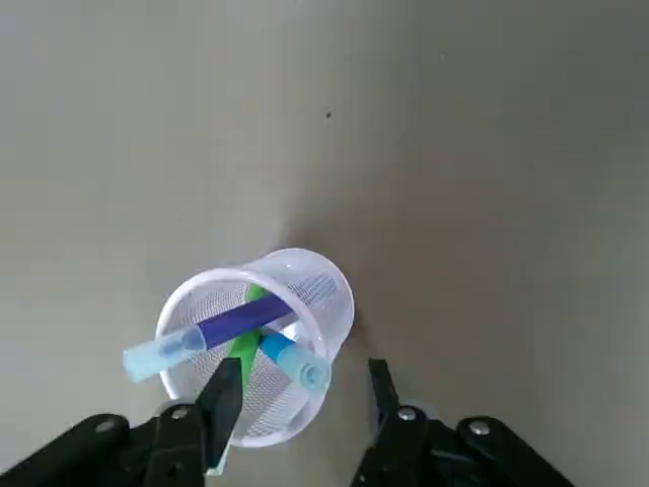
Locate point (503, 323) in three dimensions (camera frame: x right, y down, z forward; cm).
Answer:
(11.4, 4.7, 25.1)

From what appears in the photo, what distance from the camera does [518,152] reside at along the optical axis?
0.770ft

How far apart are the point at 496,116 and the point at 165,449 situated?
237mm

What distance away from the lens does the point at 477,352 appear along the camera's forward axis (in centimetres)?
25.8

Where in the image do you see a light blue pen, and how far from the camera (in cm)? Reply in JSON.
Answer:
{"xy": [294, 361], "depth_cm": 18.1}

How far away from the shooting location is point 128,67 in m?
0.285

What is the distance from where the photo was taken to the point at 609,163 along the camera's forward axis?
0.225 meters

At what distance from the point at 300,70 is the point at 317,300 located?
0.504 feet

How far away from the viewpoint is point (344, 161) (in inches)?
10.20

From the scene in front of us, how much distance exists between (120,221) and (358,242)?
18.8 cm

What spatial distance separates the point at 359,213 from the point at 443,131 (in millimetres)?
73

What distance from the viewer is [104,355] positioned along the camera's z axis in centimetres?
32.9

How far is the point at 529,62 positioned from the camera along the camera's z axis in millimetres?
226

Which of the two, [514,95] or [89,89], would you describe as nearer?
[514,95]

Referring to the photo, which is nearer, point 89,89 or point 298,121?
point 298,121

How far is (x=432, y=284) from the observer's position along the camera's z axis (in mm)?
258

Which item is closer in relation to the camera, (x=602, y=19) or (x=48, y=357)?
(x=602, y=19)

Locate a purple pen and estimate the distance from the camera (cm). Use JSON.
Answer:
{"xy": [219, 329], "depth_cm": 20.3}

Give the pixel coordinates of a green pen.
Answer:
[242,350]

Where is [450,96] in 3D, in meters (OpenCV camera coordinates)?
(0.076, -0.093, 0.239)
